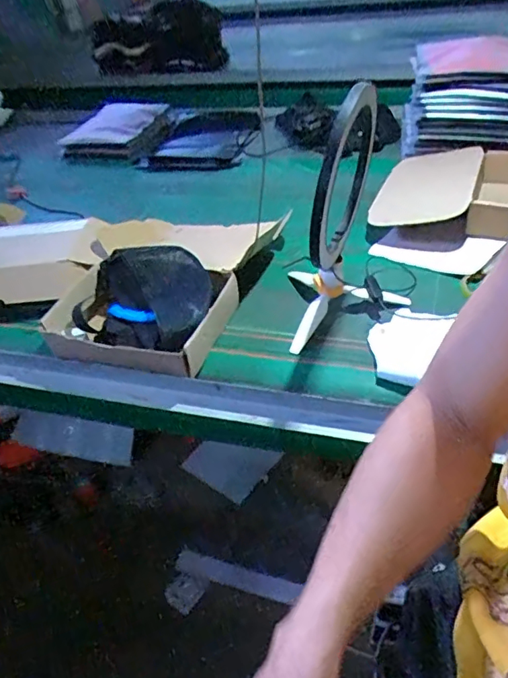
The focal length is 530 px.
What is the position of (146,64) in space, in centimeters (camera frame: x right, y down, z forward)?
(-45.6, -116.8, 224.9)

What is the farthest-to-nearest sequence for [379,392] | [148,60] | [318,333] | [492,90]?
[148,60]
[492,90]
[318,333]
[379,392]

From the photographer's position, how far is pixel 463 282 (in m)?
0.915

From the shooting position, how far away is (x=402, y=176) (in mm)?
1199

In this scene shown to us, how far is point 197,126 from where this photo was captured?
5.215ft

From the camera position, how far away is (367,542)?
0.377 metres

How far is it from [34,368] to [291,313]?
47.1 centimetres

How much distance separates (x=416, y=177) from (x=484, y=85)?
9.99 inches

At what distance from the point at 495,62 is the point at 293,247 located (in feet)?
2.495

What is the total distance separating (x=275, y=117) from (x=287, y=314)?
83.7 cm

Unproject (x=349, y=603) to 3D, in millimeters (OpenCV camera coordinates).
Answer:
(64, 178, 359)

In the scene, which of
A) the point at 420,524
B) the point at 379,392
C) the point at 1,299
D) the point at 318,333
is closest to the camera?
the point at 420,524

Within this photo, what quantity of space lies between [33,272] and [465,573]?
0.823m

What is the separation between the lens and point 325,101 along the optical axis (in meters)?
1.597

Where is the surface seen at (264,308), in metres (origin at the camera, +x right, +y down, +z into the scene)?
(0.020, -0.057, 0.994)

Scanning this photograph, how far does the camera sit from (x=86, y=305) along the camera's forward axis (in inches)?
35.78

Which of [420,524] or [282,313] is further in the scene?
[282,313]

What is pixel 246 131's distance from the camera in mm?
1539

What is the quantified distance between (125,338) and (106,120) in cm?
95.8

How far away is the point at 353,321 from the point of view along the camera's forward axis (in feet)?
2.843

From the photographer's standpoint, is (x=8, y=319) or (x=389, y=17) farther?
(x=389, y=17)

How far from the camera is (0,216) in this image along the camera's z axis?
113.8 centimetres
